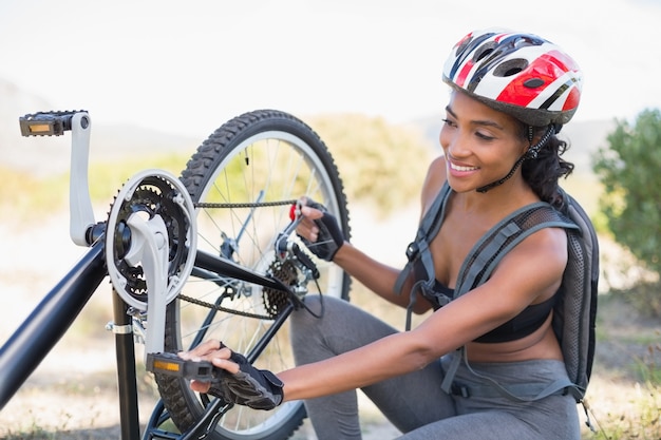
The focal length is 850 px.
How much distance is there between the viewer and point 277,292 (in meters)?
2.59

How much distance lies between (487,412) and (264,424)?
868 mm

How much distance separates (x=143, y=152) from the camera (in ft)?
32.4

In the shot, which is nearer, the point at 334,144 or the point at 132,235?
the point at 132,235

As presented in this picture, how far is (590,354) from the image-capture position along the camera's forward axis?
252cm

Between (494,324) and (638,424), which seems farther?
(638,424)

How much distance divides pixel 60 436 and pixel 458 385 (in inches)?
57.9

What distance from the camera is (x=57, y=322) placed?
171cm

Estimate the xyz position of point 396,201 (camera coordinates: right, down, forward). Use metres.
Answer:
(0.65, -0.19, 8.31)

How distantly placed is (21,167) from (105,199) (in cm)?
132

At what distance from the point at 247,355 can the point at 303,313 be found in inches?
10.1

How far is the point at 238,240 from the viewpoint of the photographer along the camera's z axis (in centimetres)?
250

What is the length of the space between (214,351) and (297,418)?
1.43 m

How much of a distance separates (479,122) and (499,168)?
0.45 ft

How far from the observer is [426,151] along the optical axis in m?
8.70

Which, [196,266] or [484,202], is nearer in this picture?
[196,266]

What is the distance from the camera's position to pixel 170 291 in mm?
1925

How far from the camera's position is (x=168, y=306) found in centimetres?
220

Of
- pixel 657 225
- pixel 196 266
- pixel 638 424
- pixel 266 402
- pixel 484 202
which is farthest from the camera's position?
pixel 657 225

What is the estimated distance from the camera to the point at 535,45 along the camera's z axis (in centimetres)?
232

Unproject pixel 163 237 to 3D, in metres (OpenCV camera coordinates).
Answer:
(-0.36, 0.04, 1.81)

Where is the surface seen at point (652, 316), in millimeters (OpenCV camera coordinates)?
(2074, 620, 5461)

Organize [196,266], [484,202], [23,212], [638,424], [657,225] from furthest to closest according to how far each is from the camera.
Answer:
1. [23,212]
2. [657,225]
3. [638,424]
4. [484,202]
5. [196,266]
